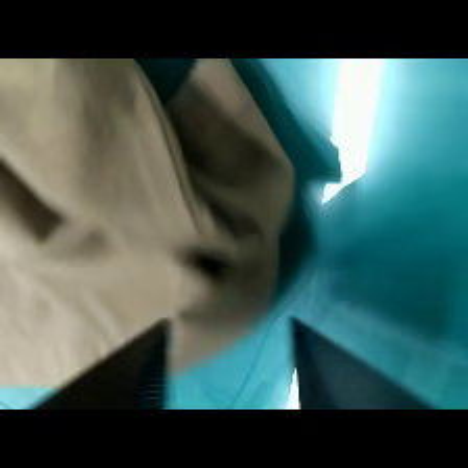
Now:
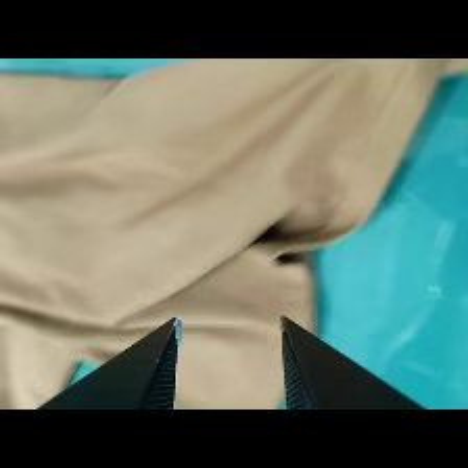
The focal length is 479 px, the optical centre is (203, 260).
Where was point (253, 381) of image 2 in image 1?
out of view
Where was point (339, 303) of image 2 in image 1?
out of view
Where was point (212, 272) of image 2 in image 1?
out of view
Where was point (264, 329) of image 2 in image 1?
out of view
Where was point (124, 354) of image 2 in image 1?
on the gripper
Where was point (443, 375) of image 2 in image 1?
out of view
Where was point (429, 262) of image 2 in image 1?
out of view
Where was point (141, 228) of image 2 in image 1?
out of view
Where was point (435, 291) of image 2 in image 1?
out of view
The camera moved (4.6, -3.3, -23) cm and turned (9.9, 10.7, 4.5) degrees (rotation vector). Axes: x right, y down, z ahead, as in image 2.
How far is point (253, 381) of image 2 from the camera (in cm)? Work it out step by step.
Match in image 1: out of view, so can't triangulate
Depth ≈ 40.5 cm
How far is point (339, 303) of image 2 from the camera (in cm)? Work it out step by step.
Match in image 1: out of view, so can't triangulate
Depth ≈ 35.4 cm
